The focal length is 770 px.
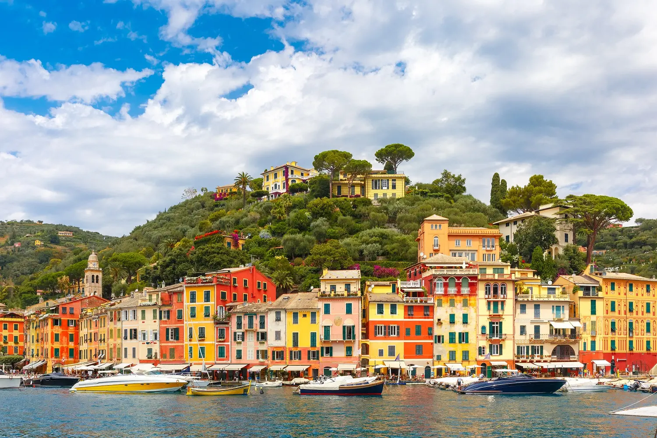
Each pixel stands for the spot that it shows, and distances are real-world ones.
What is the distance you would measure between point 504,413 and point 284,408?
1742cm

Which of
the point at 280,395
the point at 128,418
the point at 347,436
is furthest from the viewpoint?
the point at 280,395

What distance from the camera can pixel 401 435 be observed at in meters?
49.6

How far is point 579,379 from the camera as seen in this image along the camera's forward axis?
79625 mm

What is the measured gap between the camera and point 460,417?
57188 millimetres

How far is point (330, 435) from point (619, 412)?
22.9 m

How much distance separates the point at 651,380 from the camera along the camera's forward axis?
77250 mm

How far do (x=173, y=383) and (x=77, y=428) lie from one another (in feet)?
81.2

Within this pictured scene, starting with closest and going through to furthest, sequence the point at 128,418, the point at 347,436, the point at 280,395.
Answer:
1. the point at 347,436
2. the point at 128,418
3. the point at 280,395

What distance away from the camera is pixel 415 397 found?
227ft

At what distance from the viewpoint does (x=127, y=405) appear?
66750 millimetres

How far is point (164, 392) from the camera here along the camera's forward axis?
78375 mm

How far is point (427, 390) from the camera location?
76.9 meters

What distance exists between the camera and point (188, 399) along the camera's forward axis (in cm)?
7125

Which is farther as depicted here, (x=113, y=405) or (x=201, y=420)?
(x=113, y=405)

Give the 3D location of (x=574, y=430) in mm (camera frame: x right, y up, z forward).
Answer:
(16549, -14195, 51875)

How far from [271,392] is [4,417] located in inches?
993

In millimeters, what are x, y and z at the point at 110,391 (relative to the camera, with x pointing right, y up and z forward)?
(-22537, -17825, 79875)

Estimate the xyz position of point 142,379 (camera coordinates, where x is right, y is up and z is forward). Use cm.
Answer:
(-1890, -1632, 7831)

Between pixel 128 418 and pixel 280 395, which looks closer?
pixel 128 418

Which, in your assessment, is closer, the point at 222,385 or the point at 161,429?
the point at 161,429

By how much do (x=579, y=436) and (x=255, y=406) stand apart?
2656cm

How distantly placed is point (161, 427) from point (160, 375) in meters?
25.9
